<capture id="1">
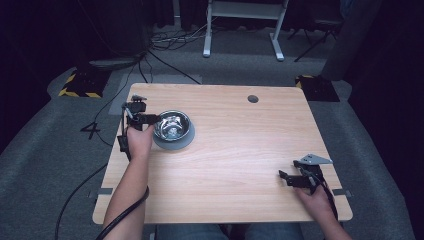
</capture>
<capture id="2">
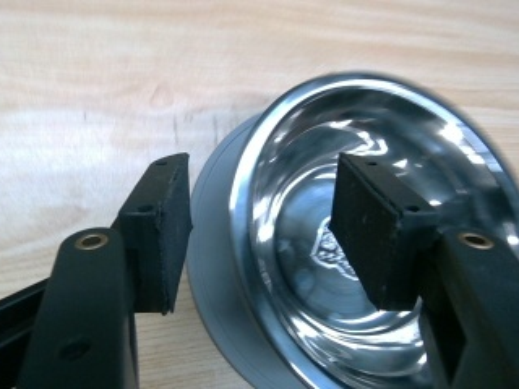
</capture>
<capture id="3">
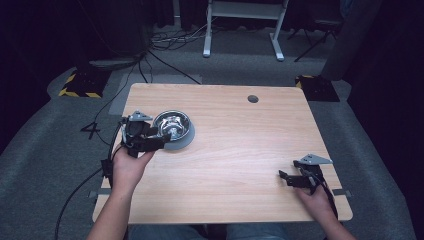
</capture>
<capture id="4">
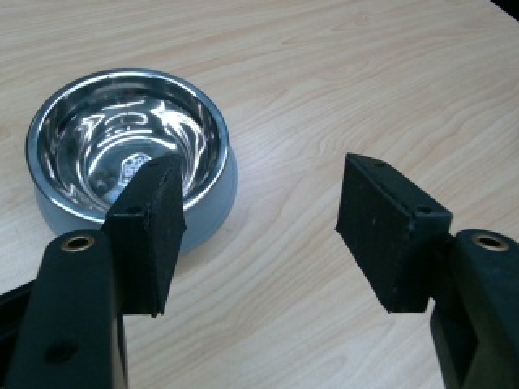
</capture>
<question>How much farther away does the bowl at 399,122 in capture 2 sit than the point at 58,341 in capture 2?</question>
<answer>4.4 inches</answer>
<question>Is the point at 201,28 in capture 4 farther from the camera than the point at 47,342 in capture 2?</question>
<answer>yes</answer>
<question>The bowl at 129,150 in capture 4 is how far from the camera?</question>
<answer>11.3 inches</answer>
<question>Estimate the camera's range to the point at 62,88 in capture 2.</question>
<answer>6.6 inches</answer>
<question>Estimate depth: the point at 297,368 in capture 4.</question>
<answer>9.4 inches</answer>
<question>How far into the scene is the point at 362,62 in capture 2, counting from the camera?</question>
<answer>9.1 inches</answer>
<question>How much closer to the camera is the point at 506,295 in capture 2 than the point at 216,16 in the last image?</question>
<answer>13.5 inches</answer>
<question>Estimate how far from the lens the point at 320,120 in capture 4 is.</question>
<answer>14.0 inches</answer>
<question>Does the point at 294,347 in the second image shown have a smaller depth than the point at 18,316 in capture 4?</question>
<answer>no</answer>
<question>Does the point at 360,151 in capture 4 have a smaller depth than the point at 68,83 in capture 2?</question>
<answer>no</answer>
